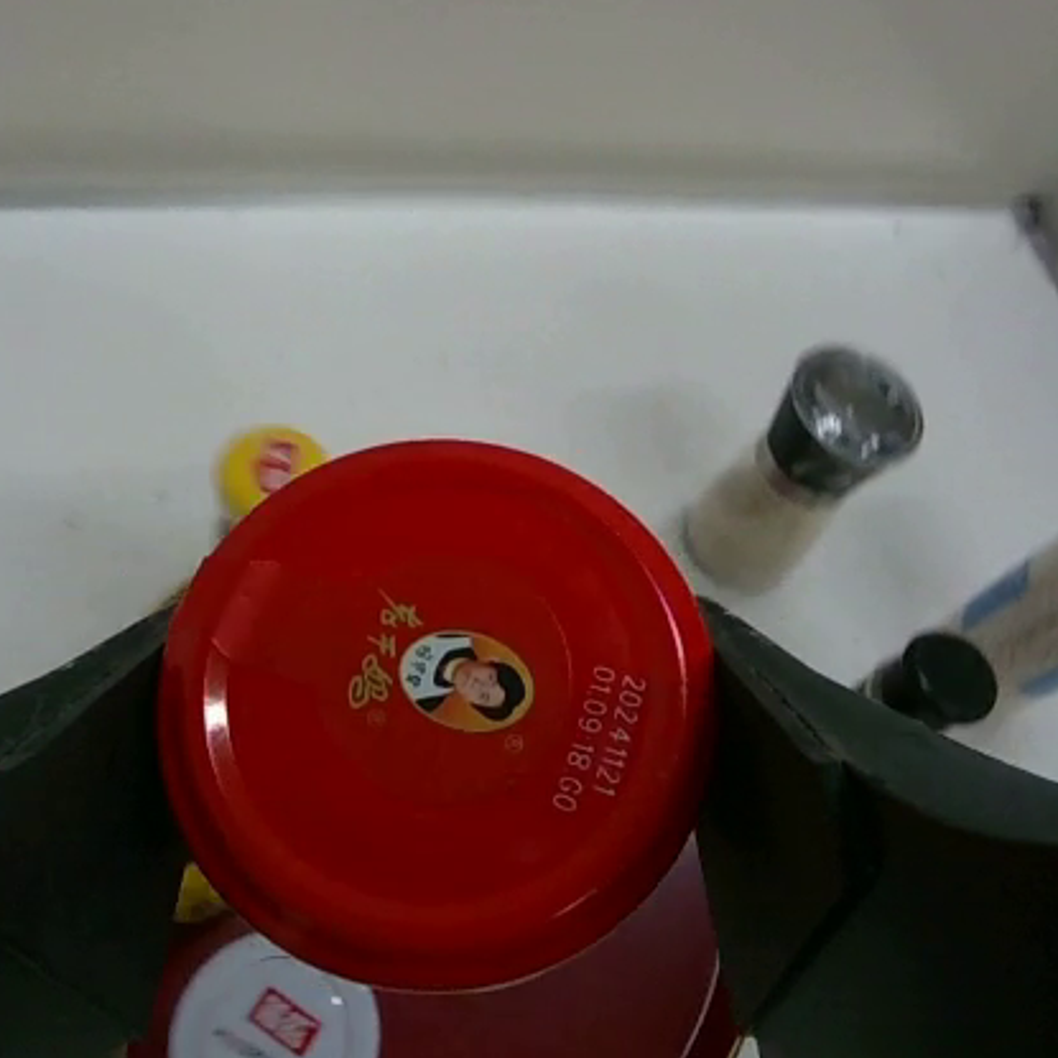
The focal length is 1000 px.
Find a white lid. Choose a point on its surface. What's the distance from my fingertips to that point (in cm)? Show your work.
Where the fingertips would meet: at (444, 619), depth ≈ 14.9 cm
White lid: at (271, 1031), depth ≈ 29.7 cm
Ahead = object depth - fingertip depth = 29.7 - 14.9 = 14.8 cm
Right of the fingertips ≈ -5.7 cm
Down from the fingertips ≈ 14.0 cm
Total distance = √(ahead² + right² + down²) = √(14.8² + (-5.7)² + 14.0²) = 21.2 cm
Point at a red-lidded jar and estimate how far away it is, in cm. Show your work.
Location: (439, 722)
Edge pixels: (161, 716), (712, 716)
Size in pixels = 712 - 161 = 551 px
True size ≈ 6.3 cm
Distance from the camera = focal length × true size / size in pixels = 1000 × 6.3 / 551 = 11.4 cm
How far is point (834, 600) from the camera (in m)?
0.535
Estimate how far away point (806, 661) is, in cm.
51.3
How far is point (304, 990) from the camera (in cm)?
30.4
